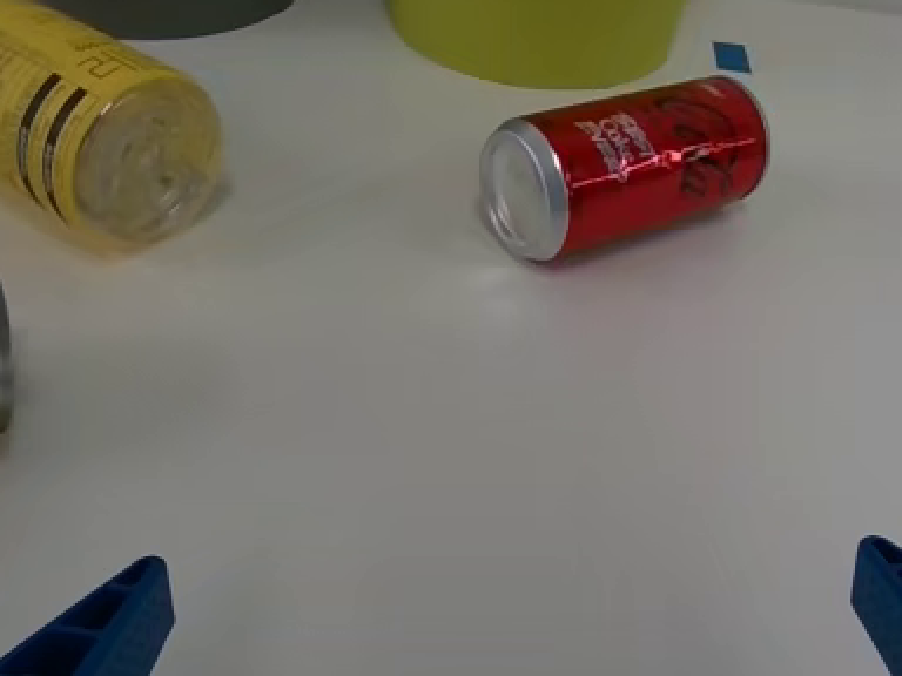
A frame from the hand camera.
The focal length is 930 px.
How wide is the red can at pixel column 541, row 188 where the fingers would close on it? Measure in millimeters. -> I'd put it at 49 millimeters.
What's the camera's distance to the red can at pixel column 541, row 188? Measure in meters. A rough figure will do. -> 0.32 meters.
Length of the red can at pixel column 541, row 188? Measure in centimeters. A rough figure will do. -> Around 11 centimeters, longest side.
